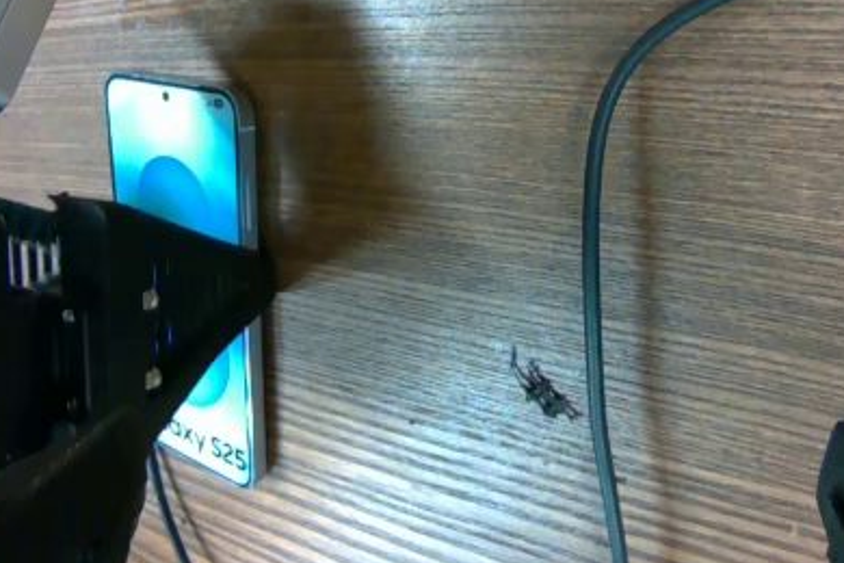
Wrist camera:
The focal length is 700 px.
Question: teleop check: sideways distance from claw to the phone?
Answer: Left 9.9 centimeters.

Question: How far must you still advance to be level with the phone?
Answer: 14.2 centimeters.

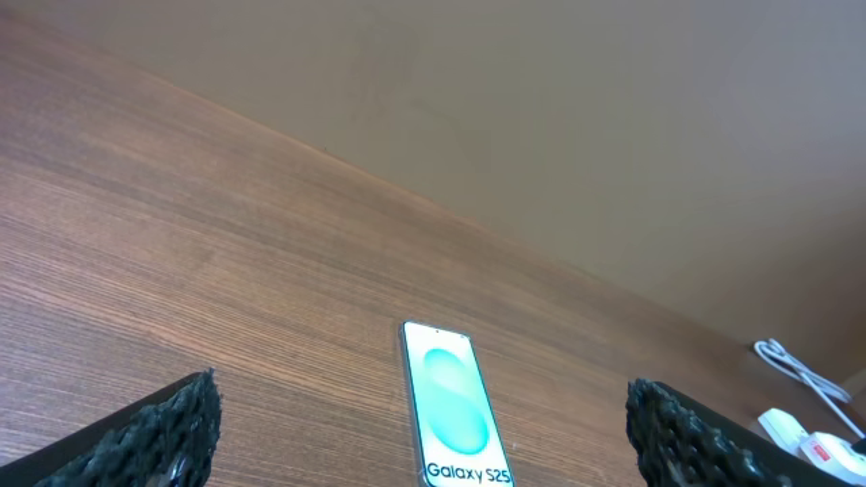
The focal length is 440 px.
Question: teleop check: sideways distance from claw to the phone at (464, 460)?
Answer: Right 2.1 centimeters.

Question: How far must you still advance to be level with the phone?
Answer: 13.0 centimeters.

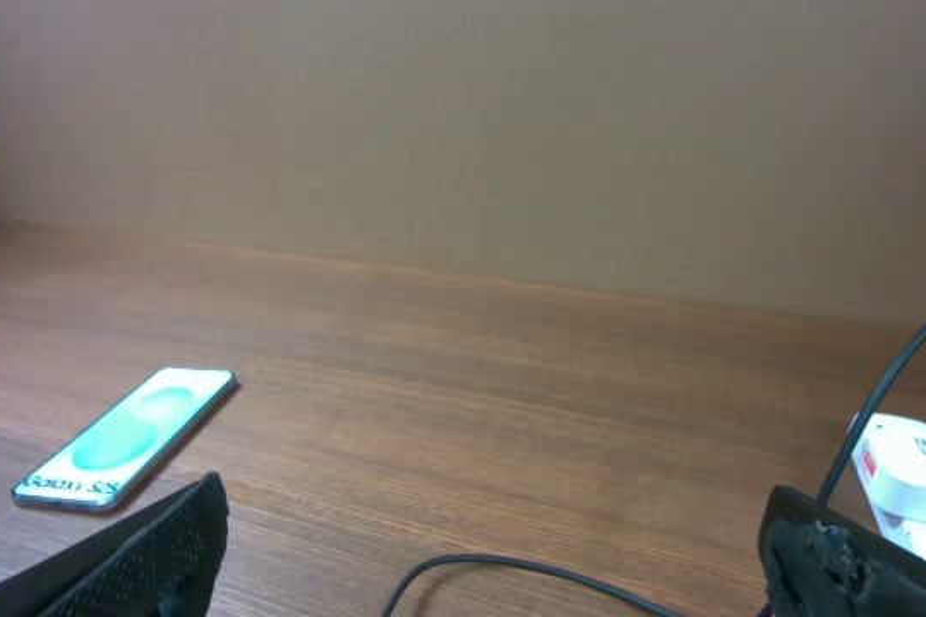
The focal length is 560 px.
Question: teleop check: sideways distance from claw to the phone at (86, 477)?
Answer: Left 25.6 centimeters.

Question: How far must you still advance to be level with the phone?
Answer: 19.4 centimeters.

